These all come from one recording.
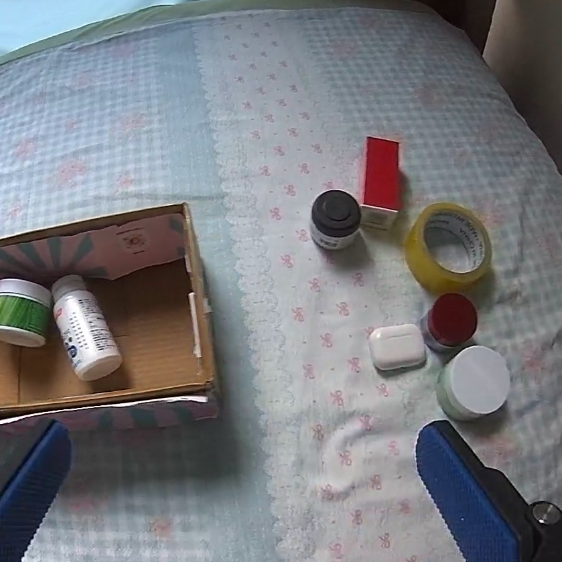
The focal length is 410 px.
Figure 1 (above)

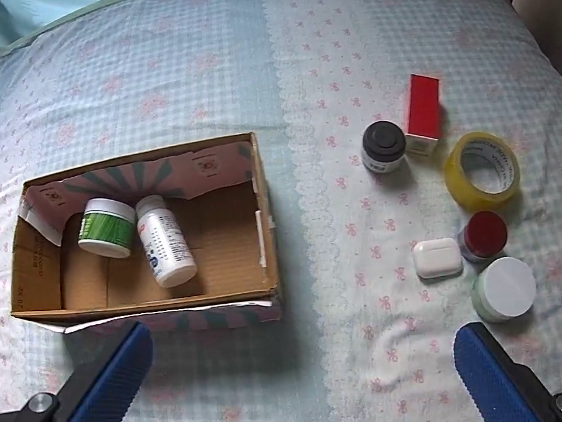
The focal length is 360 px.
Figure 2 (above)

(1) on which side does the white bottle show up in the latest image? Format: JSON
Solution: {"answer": "left"}
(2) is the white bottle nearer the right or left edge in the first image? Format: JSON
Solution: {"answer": "left"}
